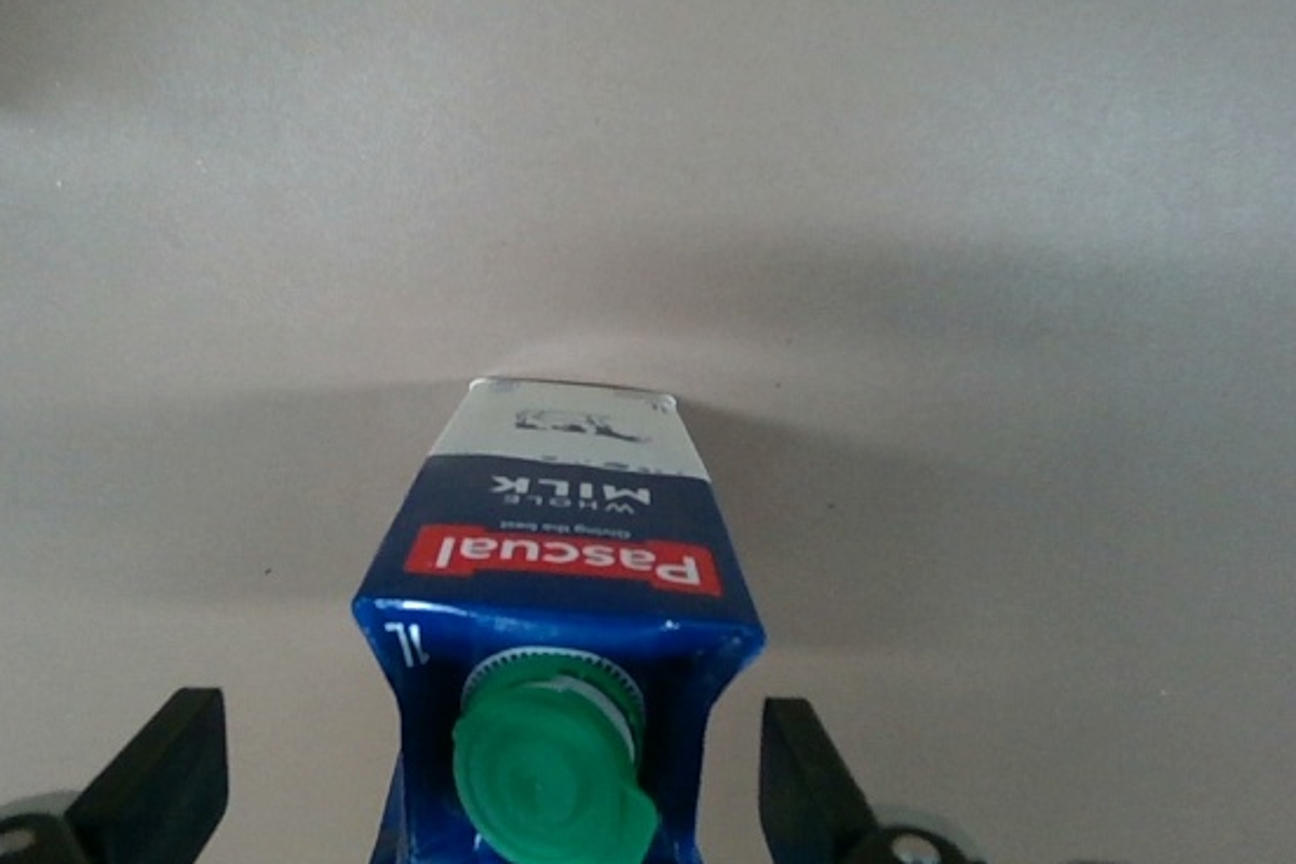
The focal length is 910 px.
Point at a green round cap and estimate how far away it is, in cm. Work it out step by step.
Position in the image: (552, 719)
Edges: (454, 773), (635, 773)
Size in the image = 635 - 454 = 181 px
Actual size ≈ 2.7 cm
Distance = focal length × actual size / size in the image = 910 × 2.7 / 181 = 13.6 cm
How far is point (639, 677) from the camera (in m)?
0.15
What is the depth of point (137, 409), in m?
0.34
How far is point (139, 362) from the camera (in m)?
0.33
